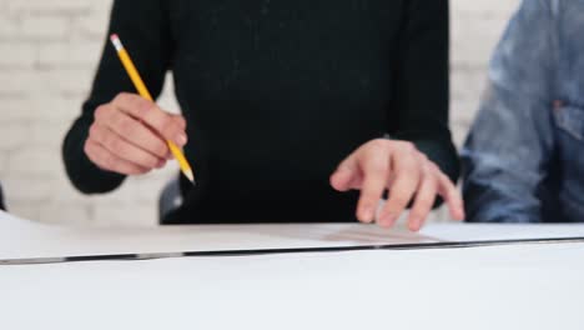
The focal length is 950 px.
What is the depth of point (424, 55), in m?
1.21
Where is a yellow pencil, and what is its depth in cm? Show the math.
Position in the image: (149, 96)
Opposite edges: (112, 35), (194, 183)
Apparent size = √((194 - 112)² + (183 - 35)²) = 169 px
Actual size ≈ 17.5 cm
Distance from the camera = focal length × actual size / apparent size = 950 × 17.5 / 169 = 98.4 cm
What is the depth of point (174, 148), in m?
0.96
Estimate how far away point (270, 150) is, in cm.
121.3
